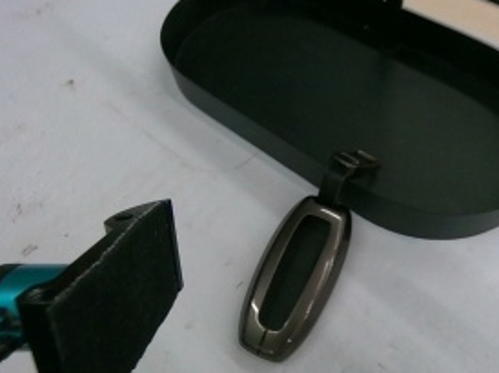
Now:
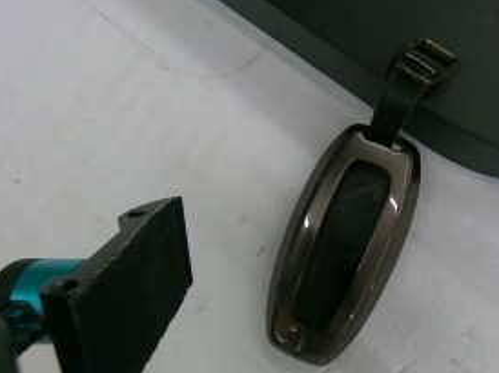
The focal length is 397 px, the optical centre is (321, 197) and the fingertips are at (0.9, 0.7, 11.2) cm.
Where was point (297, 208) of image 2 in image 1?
[266, 250]
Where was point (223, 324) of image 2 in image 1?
[204, 338]
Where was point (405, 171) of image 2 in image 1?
[340, 221]
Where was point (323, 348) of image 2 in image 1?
[279, 343]
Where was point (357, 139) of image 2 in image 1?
[309, 202]
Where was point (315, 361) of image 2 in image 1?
[273, 356]
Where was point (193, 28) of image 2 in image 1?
[208, 143]
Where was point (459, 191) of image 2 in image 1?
[382, 245]
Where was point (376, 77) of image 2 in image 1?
[321, 165]
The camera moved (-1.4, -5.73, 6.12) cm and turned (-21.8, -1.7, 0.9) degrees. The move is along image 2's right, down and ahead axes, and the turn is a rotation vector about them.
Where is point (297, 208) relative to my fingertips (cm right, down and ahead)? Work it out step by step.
In image 1: (266, 250)
Lens distortion: small
Without the rotation = (266, 250) rotated by (21.8, 1.7, -0.9) degrees = (277, 97)
Shift in y = 97 - 208 = -111 px
Pixels from centre = 97 - 197 = -100 px
Depth = (focal length × move down - pixels from centre × move ahead) / shift = (397 × (-5.73) - (-100) × 6.12) / (-111) = (-2274.81 - (-612)) / (-111) = -1662.81 / (-111) = 15.0 cm
Right of the camera = (x - centre x) × depth / focal length = (297 - 321) × 15.0 / 397 = -0.9 cm
Down from the camera = (y - centre y) × depth / focal length = (208 - 197) × 15.0 / 397 = 0.4 cm
From the fingertips = (right, down, depth) - fingertips = (-0.9, 0.4, 15.0) - (0.9, 0.7, 11.2) = (-1.8, -0.3, 3.8) cm
Would closing now pinch that exact spot? no
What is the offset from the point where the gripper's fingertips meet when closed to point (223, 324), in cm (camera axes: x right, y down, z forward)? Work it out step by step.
In image 1: (204, 338)
Lens distortion: small
Without the rotation = (204, 338) rotated by (21.8, 1.7, -0.9) degrees = (224, 183)
Shift in y = 183 - 324 = -141 px
Pixels from centre = 183 - 197 = -14 px
Depth = (focal length × move down - pixels from centre × move ahead) / shift = (397 × (-5.73) - (-14) × 6.12) / (-141) = (-2274.81 - (-85.68)) / (-141) = -2189.13 / (-141) = 15.5 cm
Right of the camera = (x - centre x) × depth / focal length = (223 - 321) × 15.5 / 397 = -3.8 cm
Down from the camera = (y - centre y) × depth / focal length = (324 - 197) × 15.5 / 397 = 5.0 cm
From the fingertips = (right, down, depth) - fingertips = (-3.8, 5.0, 15.5) - (0.9, 0.7, 11.2) = (-4.7, 4.3, 4.3) cm
Would closing now pinch that exact spot? no
